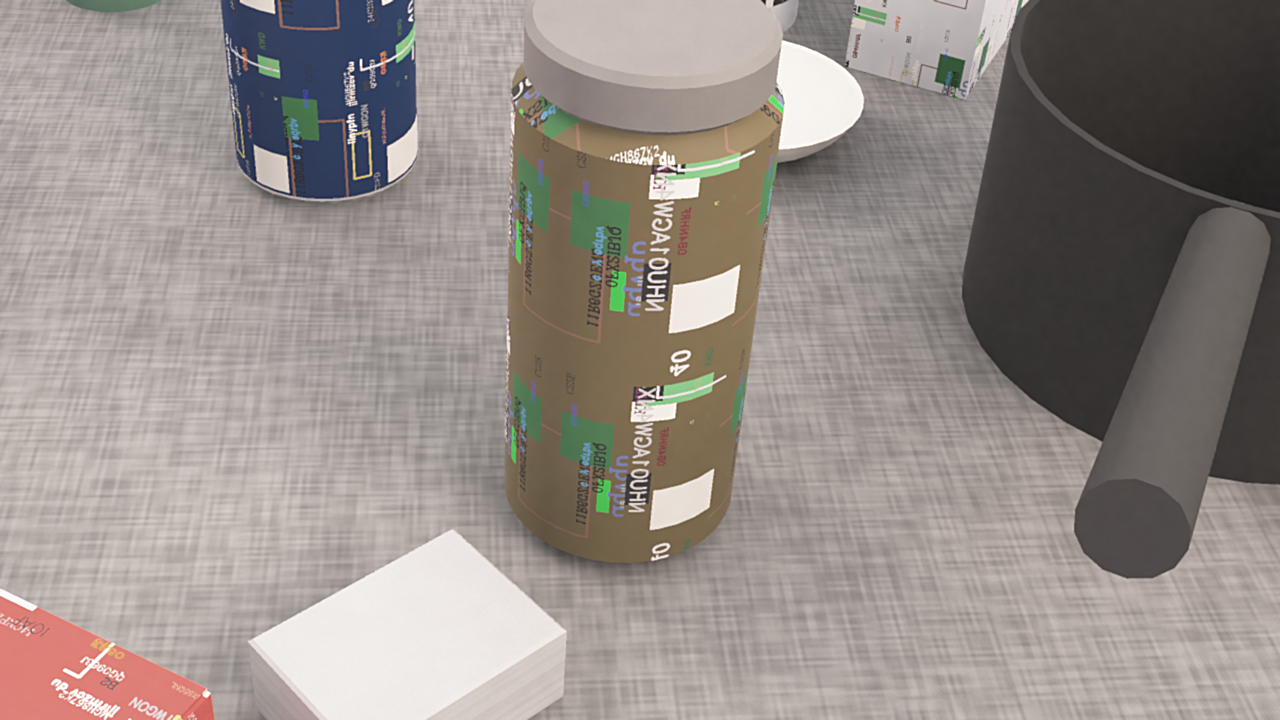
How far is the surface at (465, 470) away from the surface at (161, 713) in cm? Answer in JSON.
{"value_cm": 13.8}
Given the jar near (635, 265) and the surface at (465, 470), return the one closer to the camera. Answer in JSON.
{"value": "jar near (635, 265)"}
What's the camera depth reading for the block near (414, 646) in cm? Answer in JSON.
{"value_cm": 39.4}
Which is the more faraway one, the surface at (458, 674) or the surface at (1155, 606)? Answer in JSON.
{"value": "surface at (1155, 606)"}
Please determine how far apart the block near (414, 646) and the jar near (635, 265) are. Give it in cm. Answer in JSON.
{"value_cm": 10.6}
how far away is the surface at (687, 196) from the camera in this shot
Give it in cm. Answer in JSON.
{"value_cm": 37.6}
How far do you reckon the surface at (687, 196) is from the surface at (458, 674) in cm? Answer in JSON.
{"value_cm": 12.5}
